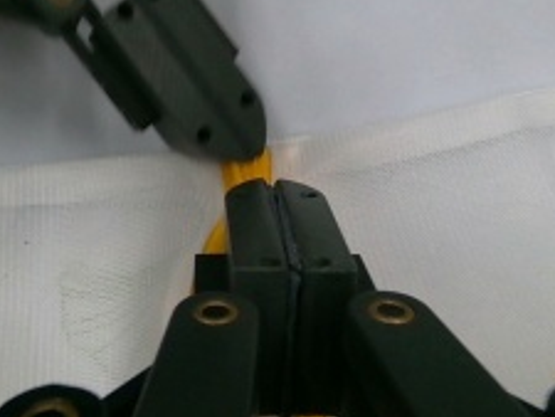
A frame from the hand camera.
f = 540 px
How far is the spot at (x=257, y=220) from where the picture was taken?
Approximately 8.4 centimetres
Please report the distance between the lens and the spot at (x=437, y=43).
Approximately 15.6 centimetres
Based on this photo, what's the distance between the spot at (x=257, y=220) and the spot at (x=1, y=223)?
Approximately 7.4 centimetres
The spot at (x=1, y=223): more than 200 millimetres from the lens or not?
No
